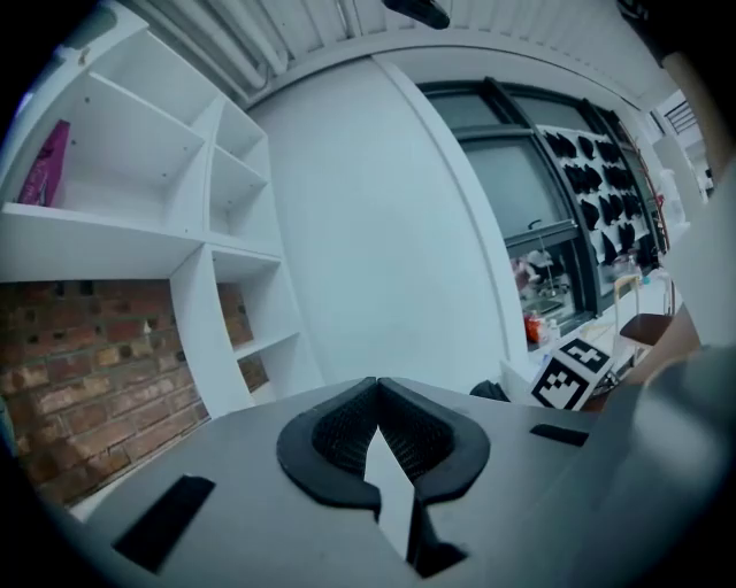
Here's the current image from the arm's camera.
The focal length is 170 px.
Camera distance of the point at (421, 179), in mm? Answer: 648 mm
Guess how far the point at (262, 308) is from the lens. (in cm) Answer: 55.7 cm
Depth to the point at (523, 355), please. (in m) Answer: 0.606 m
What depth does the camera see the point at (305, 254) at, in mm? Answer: 700 mm
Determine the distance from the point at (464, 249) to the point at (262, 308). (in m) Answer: 0.795 m
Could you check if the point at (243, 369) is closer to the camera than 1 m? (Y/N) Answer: Y
